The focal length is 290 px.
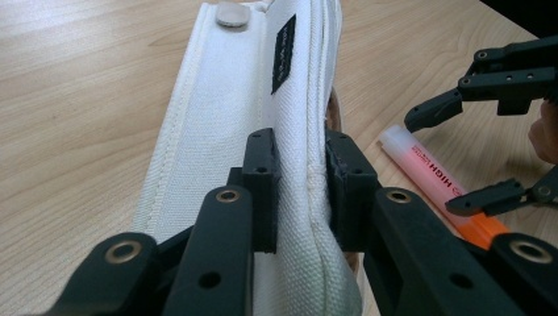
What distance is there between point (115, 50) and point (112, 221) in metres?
0.127

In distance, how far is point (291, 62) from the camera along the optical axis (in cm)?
12.5

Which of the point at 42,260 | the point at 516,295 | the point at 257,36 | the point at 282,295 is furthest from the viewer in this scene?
the point at 257,36

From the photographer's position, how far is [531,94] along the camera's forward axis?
7.13 inches

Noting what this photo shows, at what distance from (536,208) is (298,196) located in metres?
0.249

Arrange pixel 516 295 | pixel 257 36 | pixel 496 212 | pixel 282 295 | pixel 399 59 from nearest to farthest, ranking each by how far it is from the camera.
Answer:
pixel 516 295 < pixel 282 295 < pixel 496 212 < pixel 257 36 < pixel 399 59

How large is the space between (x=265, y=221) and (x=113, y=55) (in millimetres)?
183

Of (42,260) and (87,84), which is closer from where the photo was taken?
(42,260)

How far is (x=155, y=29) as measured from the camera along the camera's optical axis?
223mm

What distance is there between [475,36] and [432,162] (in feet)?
0.924

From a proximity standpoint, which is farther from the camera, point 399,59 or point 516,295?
point 399,59

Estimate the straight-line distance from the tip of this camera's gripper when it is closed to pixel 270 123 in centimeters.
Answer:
2.7

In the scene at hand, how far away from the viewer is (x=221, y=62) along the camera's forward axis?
209mm

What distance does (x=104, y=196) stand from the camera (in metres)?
0.149

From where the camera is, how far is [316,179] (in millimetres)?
93

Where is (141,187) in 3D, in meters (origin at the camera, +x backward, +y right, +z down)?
(-0.155, -0.075, 0.016)

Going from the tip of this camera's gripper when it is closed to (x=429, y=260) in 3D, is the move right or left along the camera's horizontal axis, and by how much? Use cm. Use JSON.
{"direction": "right", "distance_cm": 1.9}

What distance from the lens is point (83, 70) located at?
18.6cm

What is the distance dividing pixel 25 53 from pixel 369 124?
24.3cm

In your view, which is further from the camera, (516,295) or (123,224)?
(123,224)

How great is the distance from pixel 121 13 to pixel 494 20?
0.497 meters

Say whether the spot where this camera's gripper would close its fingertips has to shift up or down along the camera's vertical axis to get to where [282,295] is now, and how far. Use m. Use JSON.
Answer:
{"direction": "down", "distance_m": 0.039}

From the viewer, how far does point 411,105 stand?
0.849 feet

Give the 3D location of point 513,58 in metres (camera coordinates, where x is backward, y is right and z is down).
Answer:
(-0.188, 0.156, -0.066)

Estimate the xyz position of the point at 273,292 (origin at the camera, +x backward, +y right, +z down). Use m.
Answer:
(-0.089, -0.002, 0.042)

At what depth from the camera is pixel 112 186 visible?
153 mm

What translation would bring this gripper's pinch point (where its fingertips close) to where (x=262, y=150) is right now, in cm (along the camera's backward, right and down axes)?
(1.6, -1.5, -0.4)
